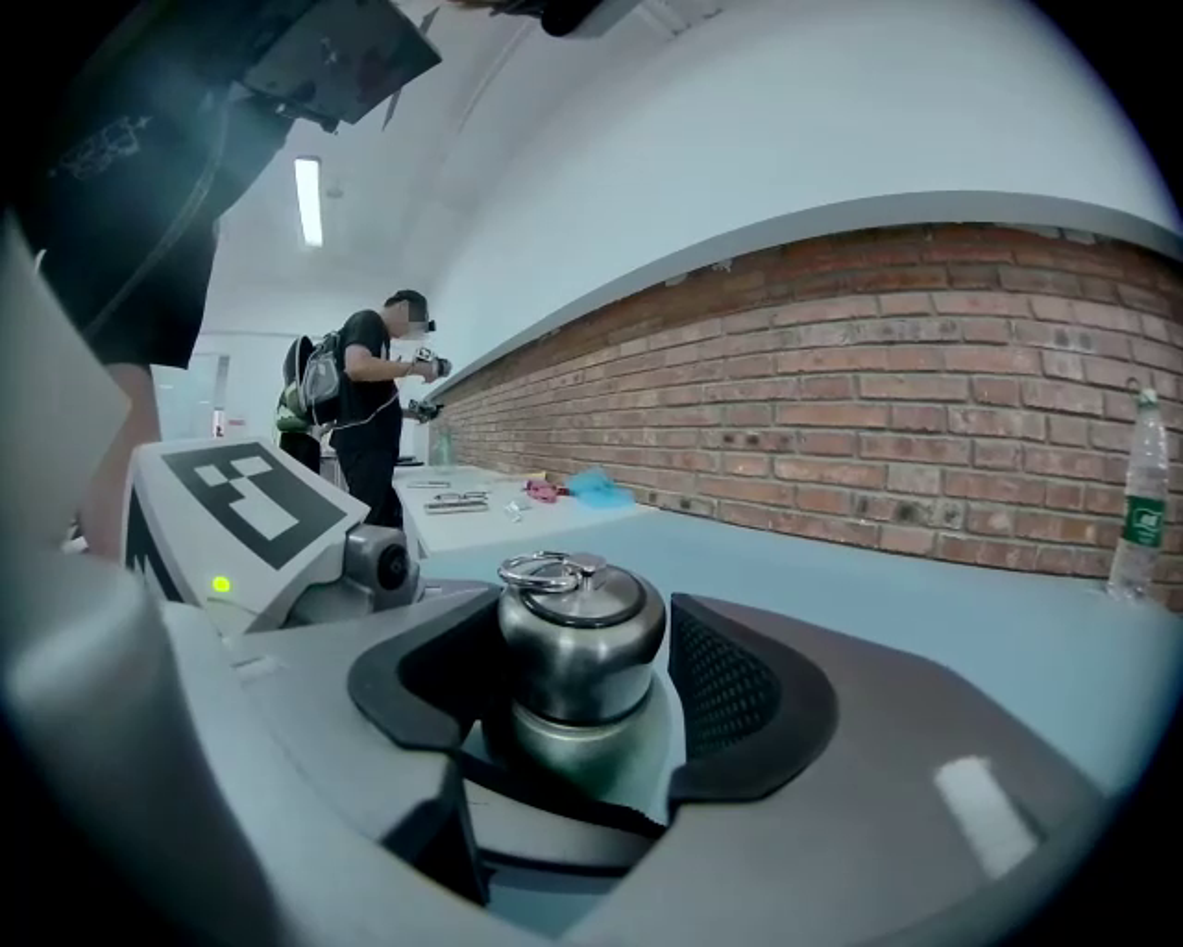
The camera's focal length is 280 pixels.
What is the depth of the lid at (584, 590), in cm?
8.4
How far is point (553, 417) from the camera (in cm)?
114.4
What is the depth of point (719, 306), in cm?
60.5
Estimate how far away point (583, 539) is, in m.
0.526
